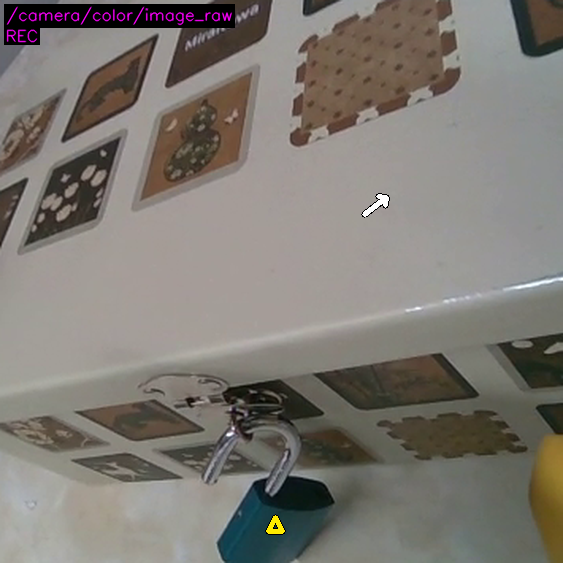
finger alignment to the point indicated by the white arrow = Right by 1.1 inches, then up by 1.1 inches
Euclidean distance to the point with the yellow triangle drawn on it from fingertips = 3.2 inches
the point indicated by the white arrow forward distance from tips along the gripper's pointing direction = 1.5 inches
